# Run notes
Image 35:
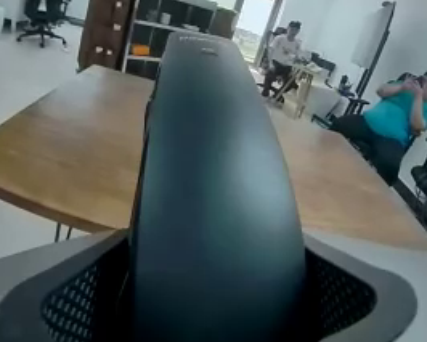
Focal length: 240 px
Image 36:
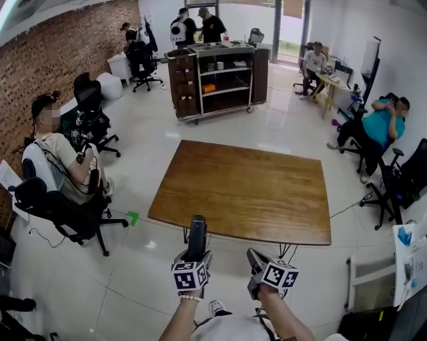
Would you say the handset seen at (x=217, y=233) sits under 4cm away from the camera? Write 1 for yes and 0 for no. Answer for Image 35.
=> 0
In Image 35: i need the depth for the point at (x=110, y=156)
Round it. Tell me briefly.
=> The point at (x=110, y=156) is at a depth of 38cm.
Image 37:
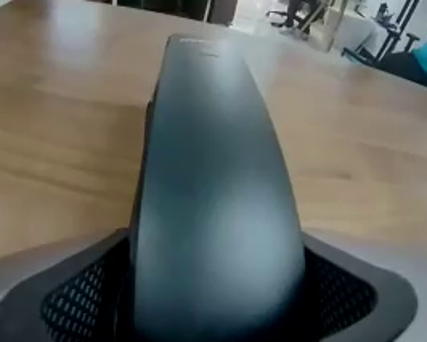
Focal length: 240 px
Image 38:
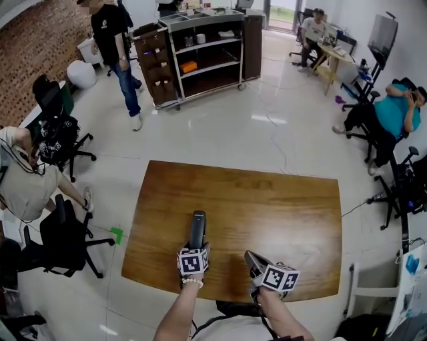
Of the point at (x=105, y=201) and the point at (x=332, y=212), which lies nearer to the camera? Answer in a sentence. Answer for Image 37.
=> The point at (x=105, y=201) and the point at (x=332, y=212) differ in depth, and the closer of them is the point at (x=105, y=201).
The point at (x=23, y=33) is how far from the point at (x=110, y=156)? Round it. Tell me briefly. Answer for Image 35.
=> The point at (x=110, y=156) and the point at (x=23, y=33) are 345cm apart.
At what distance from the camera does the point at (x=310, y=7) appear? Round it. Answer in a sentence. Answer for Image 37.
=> The point at (x=310, y=7) has a depth from the camera of 200cm.
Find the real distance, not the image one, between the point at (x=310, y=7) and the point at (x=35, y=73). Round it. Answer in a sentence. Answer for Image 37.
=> The Euclidean distance from the point at (x=310, y=7) to the point at (x=35, y=73) measures 267cm.
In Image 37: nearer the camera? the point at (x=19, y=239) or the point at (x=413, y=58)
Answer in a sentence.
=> Of the point at (x=19, y=239) and the point at (x=413, y=58), the camera is closer to the point at (x=19, y=239).
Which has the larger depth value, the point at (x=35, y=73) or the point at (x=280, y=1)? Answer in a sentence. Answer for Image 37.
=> Of the point at (x=35, y=73) and the point at (x=280, y=1), the camera is farther from the point at (x=280, y=1).
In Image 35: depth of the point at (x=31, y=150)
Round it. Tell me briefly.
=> The camera is separated from the point at (x=31, y=150) by 32cm.
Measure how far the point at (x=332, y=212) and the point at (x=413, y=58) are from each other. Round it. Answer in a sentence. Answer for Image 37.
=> In the real scene, the point at (x=332, y=212) and the point at (x=413, y=58) are separated by 174cm, point to point.
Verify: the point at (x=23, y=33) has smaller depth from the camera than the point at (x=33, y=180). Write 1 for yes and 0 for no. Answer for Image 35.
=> 0
